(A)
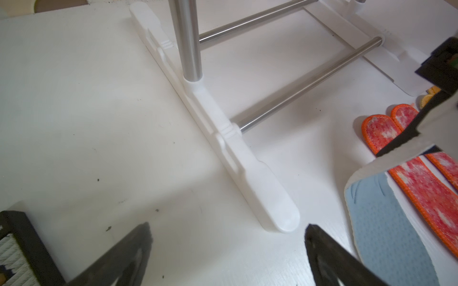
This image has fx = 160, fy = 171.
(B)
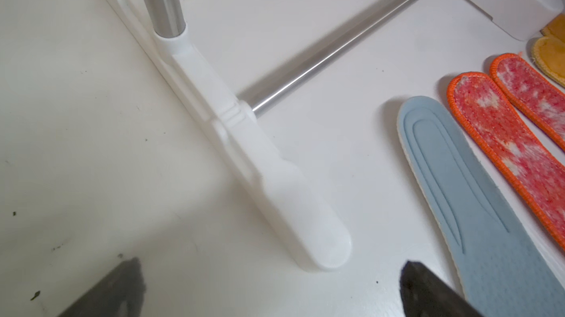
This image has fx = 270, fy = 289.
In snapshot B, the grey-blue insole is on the right.
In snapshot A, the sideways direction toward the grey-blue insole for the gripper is right.
